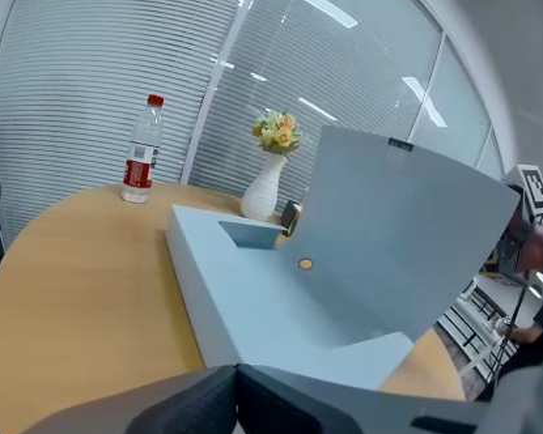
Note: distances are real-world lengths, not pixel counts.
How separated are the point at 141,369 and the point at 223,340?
72 millimetres

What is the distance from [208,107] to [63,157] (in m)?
0.689

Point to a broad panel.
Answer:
(398, 228)

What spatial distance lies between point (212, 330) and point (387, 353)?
0.185m

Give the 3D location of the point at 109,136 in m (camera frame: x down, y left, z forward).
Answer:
(-0.383, 0.654, 0.661)

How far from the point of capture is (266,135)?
1.752 feet

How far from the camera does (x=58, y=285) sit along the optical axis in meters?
0.118

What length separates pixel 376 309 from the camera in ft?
0.976

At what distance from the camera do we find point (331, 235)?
395mm

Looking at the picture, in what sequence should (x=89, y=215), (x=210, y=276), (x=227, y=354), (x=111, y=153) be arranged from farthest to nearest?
(x=111, y=153)
(x=89, y=215)
(x=210, y=276)
(x=227, y=354)

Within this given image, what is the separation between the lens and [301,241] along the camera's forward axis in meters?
0.445

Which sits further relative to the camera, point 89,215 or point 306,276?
point 306,276

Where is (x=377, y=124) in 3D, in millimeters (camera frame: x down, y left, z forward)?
(-521, -590, 1062)

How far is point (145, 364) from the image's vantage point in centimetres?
10.3

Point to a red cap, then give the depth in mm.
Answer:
[155, 101], 347 mm

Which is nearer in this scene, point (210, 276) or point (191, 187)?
point (210, 276)

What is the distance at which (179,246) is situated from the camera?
22.2cm

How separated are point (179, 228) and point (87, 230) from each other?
15.9 centimetres

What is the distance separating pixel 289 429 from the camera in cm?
4.8
